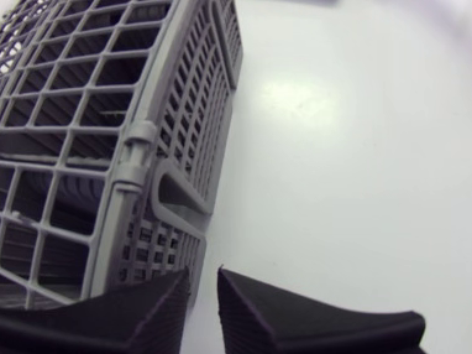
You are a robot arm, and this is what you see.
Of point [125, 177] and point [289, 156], point [125, 177] is higher.
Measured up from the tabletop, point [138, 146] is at 11.0cm.
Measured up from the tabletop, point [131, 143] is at 11.0cm.
